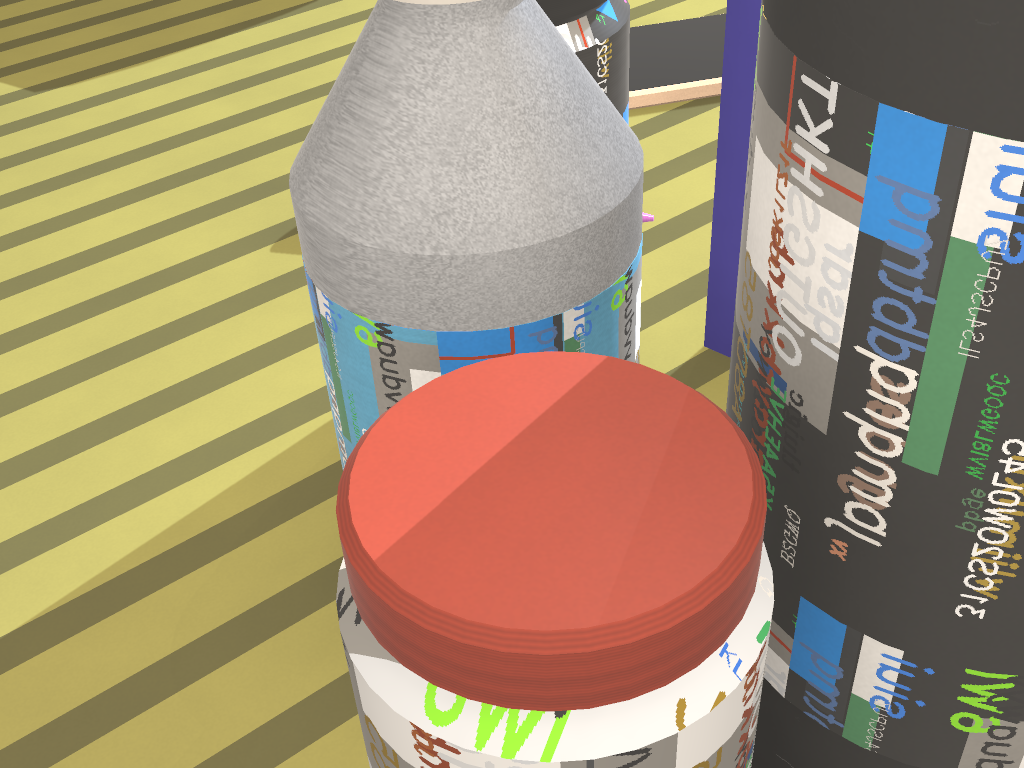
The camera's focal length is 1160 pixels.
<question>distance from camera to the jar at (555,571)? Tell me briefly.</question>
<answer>About 144 mm from the camera.</answer>
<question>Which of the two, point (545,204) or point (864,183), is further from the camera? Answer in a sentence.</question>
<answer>Point (545,204) is farther.</answer>
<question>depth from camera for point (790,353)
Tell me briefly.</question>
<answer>Approximately 170 mm.</answer>
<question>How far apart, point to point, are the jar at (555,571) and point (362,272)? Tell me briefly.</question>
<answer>Roughly 81 mm.</answer>
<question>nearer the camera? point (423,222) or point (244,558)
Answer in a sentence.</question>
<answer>Point (423,222) is the nearer one.</answer>
